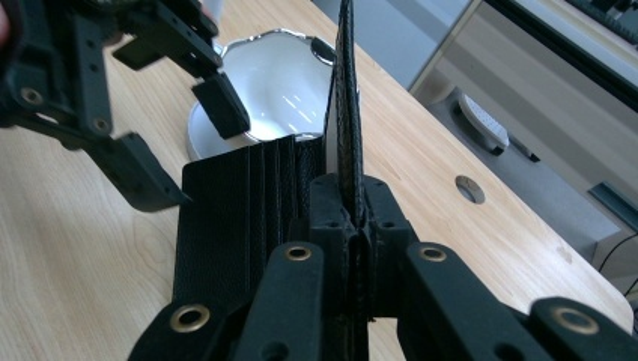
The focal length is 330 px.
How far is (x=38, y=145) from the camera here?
254mm

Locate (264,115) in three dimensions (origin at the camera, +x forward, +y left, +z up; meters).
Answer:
(0.348, 0.058, 0.069)

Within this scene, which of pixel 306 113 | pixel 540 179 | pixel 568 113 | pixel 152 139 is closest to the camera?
pixel 152 139

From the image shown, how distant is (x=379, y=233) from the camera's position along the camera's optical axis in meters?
0.076

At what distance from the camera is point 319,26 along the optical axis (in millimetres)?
594

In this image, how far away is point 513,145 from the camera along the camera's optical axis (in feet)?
6.227

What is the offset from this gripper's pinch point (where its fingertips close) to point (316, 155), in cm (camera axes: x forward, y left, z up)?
(6.6, 1.0, 2.0)

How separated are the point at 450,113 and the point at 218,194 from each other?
6.237 ft

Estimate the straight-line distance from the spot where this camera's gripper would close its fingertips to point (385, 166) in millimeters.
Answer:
308

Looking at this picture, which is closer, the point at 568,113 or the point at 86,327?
the point at 86,327

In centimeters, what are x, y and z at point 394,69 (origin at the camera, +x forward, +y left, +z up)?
(156.1, -36.6, 52.7)

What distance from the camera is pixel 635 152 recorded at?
104.3 centimetres

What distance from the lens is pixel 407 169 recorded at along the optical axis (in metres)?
0.423

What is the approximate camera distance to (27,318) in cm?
18.9

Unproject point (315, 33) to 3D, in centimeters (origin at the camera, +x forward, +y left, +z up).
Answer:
(56.9, 0.6, 25.5)

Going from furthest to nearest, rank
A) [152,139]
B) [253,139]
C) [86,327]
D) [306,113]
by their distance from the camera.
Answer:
[306,113], [152,139], [253,139], [86,327]

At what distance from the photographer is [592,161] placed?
1.125 meters

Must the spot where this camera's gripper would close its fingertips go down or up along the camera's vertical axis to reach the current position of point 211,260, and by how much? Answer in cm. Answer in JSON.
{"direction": "down", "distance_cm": 3.9}

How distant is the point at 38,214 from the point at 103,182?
0.045 metres

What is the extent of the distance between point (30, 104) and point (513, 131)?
146.1 cm

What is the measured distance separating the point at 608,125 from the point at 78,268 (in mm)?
1420

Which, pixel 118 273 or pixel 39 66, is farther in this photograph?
pixel 118 273

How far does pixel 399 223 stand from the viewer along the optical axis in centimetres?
7.9

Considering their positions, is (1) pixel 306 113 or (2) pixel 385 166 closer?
(1) pixel 306 113

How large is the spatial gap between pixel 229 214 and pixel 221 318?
0.136 m

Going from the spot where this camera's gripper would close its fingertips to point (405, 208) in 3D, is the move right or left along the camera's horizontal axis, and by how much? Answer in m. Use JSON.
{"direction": "right", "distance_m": 0.091}

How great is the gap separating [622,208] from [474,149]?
0.688 m
